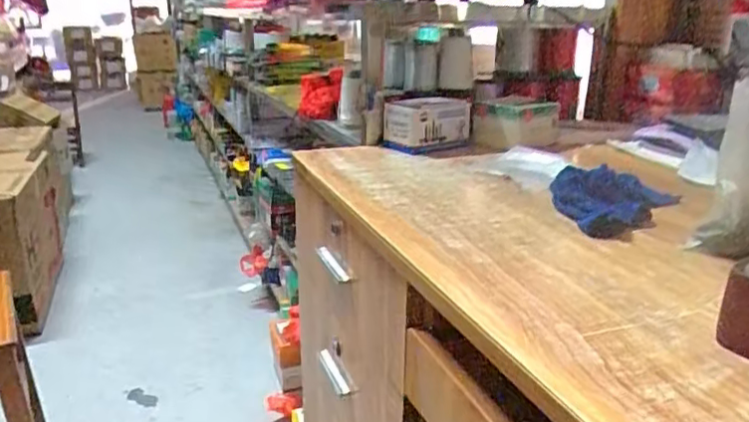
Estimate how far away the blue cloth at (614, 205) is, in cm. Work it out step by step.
Opposite edges: (553, 178), (651, 224)
Physical span: about 12.4 cm
Span in the image = sqrt((651 - 553)^2 + (224 - 178)^2) = 108 px
Focal length: about 580 px
Depth = focal length * physical span / span in the image = 580 * 12.4 / 108 = 66.6 cm
